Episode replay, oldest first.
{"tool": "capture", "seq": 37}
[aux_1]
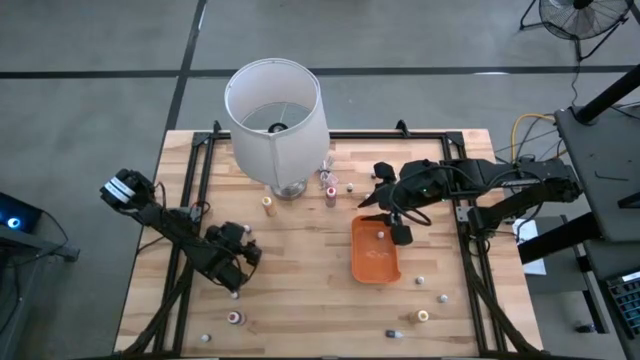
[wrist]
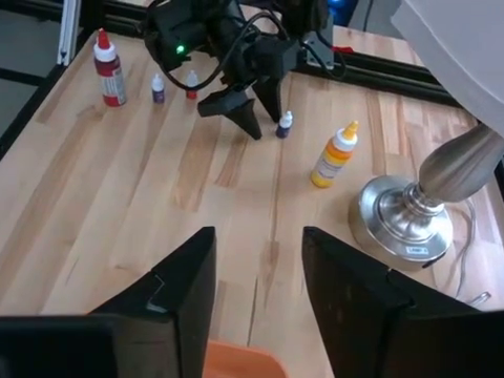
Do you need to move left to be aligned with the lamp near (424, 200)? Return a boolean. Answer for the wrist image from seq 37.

false

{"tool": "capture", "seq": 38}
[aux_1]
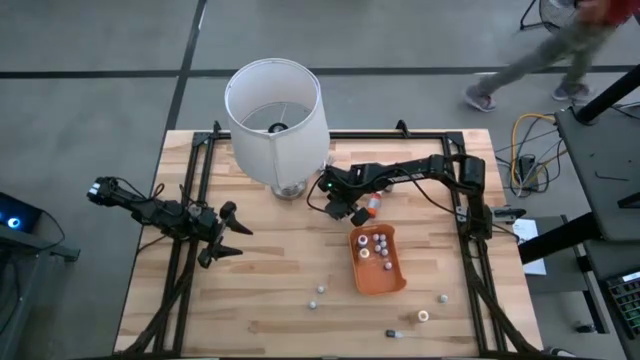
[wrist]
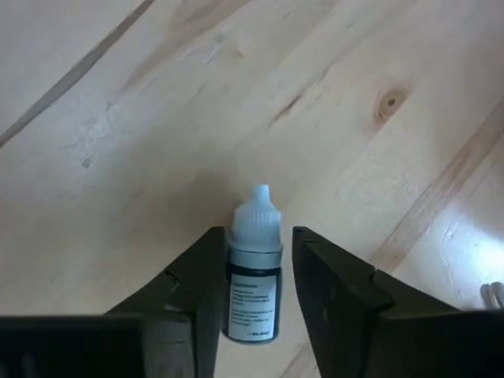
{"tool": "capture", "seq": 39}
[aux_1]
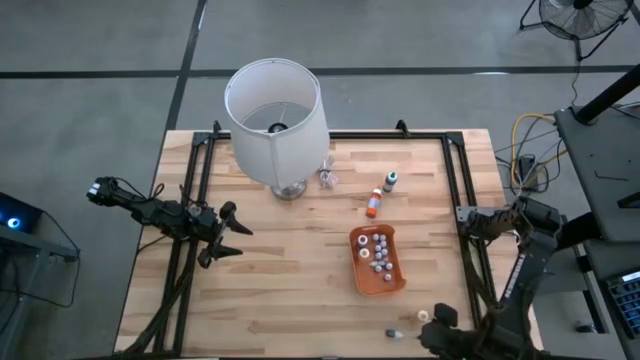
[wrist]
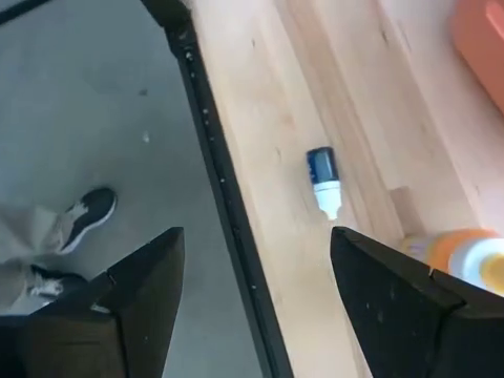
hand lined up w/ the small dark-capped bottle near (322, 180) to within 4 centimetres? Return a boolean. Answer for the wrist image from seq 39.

false

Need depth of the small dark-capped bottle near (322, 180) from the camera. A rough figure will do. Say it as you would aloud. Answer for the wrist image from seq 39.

twenty-two centimetres

